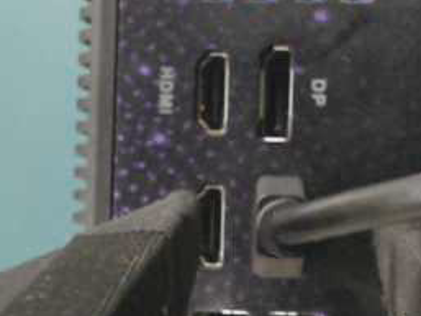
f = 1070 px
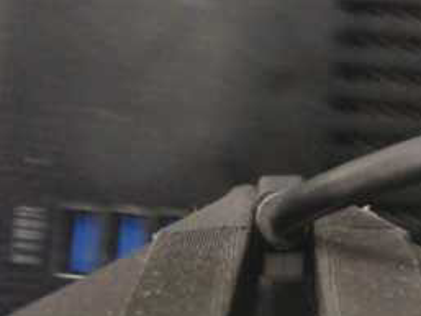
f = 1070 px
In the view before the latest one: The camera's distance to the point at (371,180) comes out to 19.5cm.
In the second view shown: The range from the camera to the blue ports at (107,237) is 20.5cm.
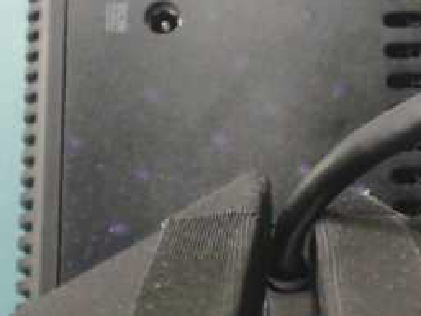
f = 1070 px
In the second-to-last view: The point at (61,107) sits 20.7cm from the camera.
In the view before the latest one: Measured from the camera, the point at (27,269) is 20.3cm away.
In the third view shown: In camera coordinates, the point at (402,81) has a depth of 20.4cm.
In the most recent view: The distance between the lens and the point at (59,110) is 20.2cm.
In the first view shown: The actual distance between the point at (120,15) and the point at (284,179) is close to 4.5cm.
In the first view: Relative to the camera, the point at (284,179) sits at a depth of 19.7cm.
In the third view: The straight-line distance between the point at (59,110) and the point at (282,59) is 4.3cm.
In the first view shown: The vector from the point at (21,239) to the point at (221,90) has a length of 22.6cm.
